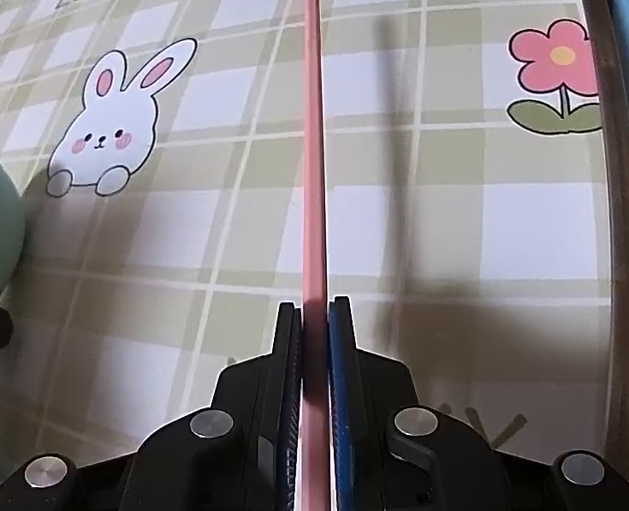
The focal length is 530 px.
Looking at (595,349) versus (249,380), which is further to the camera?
(595,349)

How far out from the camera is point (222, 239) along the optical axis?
0.19 meters

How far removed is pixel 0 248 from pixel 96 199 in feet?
0.17

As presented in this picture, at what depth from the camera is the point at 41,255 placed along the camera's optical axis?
0.22m

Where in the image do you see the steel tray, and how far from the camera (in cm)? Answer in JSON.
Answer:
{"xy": [613, 107], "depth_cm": 11.3}

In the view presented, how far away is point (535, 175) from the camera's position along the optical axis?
6.16 inches

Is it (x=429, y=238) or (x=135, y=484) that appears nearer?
(x=135, y=484)

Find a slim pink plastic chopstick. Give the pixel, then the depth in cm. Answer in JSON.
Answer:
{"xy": [313, 175], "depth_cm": 14.4}

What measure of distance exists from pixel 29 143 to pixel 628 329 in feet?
0.95

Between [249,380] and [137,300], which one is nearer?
[249,380]

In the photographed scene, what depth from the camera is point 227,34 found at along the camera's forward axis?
23.7 cm

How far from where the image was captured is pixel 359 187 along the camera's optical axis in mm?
177

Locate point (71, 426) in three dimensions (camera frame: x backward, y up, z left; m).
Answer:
(-0.180, -0.067, 0.091)

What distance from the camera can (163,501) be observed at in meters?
0.06

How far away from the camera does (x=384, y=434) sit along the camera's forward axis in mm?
83

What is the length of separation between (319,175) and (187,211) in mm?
75

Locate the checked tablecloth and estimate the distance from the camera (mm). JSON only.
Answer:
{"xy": [235, 107], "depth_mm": 213}

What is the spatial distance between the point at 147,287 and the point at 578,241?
15.0 centimetres

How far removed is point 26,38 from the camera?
0.33 m

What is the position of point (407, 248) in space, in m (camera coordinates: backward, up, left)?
(-0.163, 0.002, -0.029)
